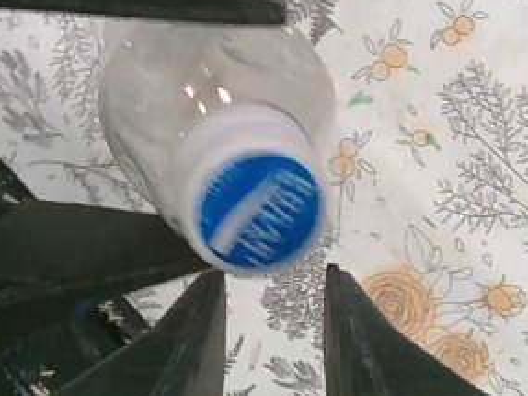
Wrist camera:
Edge to edge, the cap @ <251, 205> spans 2.7 cm.
The 3D distance between the cap @ <251, 205> and the bottle @ <218, 113> comes to 2.3 cm.
